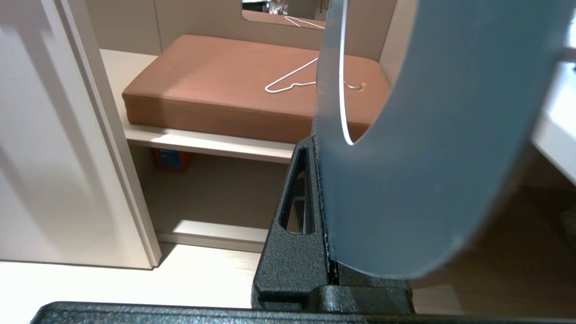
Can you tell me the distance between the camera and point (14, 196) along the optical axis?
26.68 inches

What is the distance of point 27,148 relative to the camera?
1.934 feet

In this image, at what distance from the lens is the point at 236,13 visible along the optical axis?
0.964 metres

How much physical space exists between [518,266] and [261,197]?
3.210 ft

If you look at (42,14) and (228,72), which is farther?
(228,72)

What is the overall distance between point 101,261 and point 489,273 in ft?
4.201

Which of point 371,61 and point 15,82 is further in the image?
point 371,61

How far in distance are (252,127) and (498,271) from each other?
101.9cm

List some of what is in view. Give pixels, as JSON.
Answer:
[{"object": "sign", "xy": [428, 158]}]

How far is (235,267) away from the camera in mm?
918

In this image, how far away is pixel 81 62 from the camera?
1.586 ft

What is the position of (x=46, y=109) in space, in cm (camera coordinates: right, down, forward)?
(-44.6, -9.7, 53.0)

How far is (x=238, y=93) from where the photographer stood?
2.344 ft

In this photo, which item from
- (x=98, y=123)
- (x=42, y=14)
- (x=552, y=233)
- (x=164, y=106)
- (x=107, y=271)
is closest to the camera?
(x=42, y=14)

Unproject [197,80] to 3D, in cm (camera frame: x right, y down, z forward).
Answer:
(-23.4, -21.0, 74.3)

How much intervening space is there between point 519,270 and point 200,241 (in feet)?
3.735

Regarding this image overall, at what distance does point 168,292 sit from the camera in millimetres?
844

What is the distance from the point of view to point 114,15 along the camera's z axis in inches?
38.80
